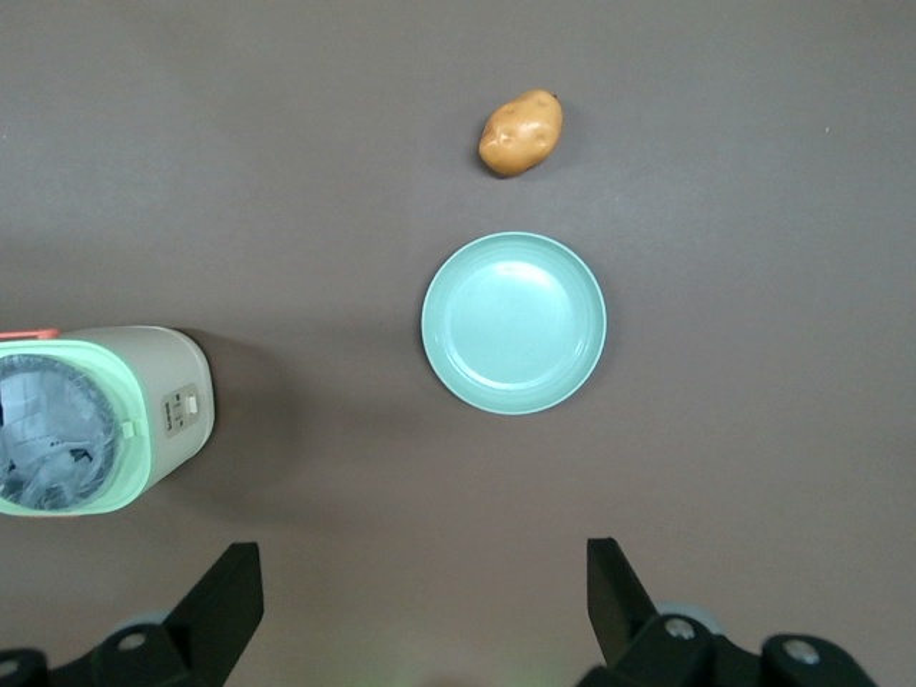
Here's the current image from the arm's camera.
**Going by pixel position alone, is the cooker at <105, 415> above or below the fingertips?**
The cooker at <105, 415> appears above the fingertips in the image.

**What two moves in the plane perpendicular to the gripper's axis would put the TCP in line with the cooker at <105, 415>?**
Move 304 mm left and 49 mm down.

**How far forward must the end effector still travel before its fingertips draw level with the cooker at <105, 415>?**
Approximately 315 mm.

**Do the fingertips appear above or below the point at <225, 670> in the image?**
The fingertips appear above the point at <225, 670> in the image.

